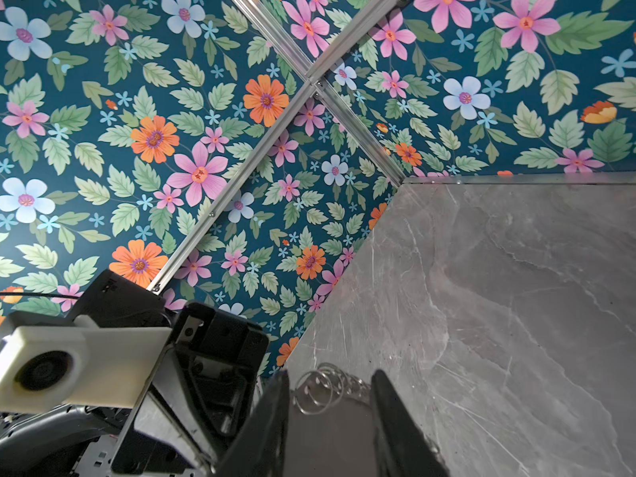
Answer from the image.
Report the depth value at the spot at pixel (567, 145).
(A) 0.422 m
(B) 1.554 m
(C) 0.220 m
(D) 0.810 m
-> A
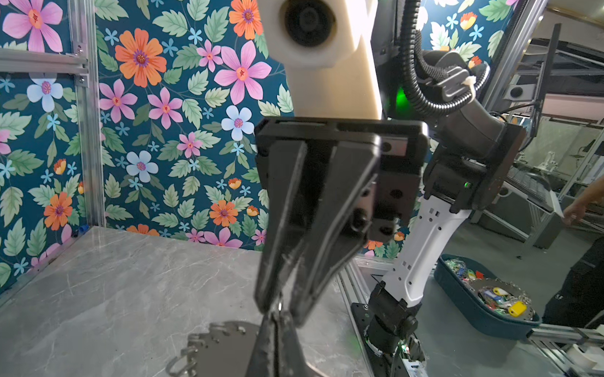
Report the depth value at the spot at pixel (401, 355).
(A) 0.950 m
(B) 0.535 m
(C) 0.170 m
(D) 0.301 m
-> B
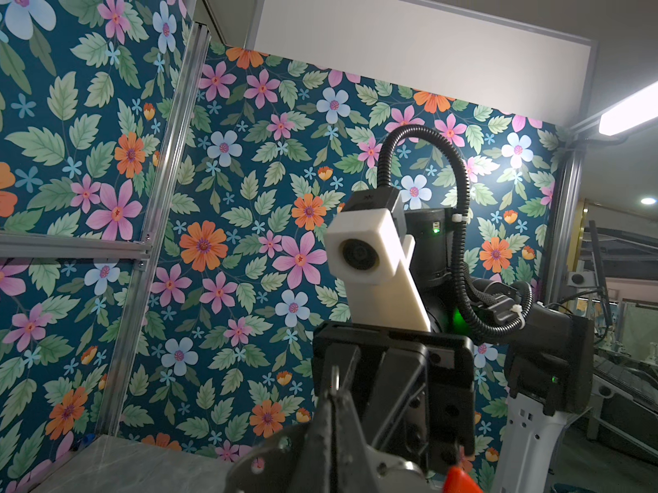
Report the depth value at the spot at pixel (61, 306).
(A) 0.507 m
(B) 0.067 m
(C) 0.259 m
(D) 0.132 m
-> A
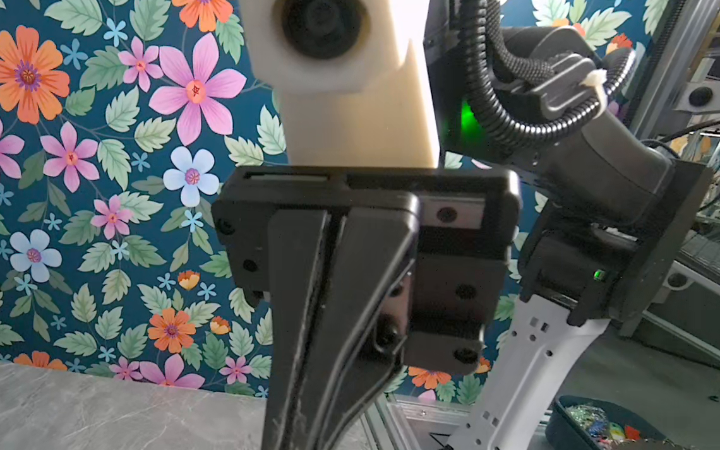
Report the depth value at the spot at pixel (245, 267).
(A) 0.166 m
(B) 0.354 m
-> A
